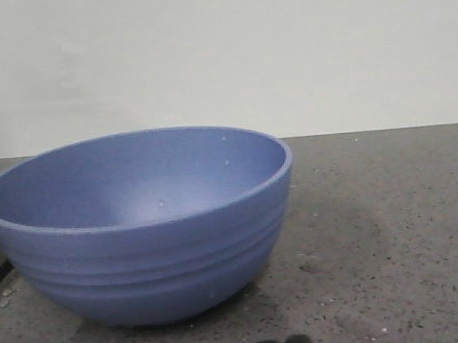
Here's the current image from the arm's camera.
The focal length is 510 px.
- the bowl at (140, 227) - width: 121 mm
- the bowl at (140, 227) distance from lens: 192 mm
